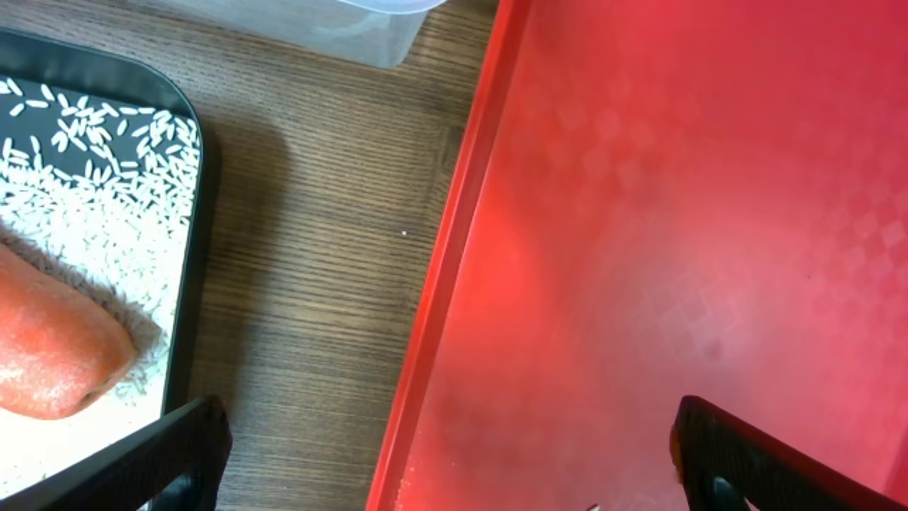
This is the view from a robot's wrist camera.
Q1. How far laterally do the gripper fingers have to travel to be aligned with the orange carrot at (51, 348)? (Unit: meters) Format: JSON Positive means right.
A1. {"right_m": -0.127}

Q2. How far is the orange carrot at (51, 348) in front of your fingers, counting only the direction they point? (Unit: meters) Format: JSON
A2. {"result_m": 0.046}

